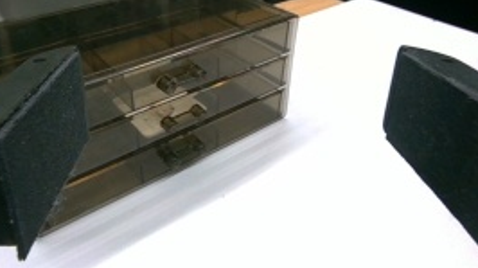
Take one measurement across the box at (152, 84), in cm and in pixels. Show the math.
True span ≈ 16.1 cm
Edges: (114, 1), (189, 164)
Span in pixels = sqrt((189 - 114)^2 + (164 - 1)^2) = 179 px
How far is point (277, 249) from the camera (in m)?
0.254
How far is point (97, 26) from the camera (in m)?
0.347
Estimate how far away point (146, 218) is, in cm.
27.5
